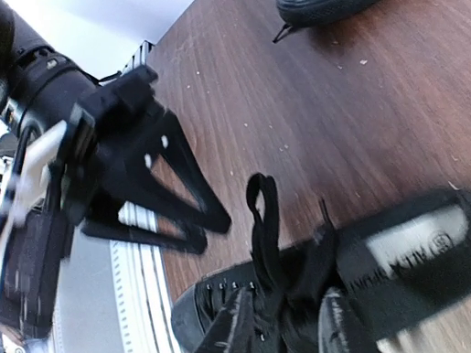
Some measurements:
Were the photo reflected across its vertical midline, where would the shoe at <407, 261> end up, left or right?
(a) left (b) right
(a) left

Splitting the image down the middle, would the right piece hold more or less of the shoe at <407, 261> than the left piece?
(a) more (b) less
(a) more

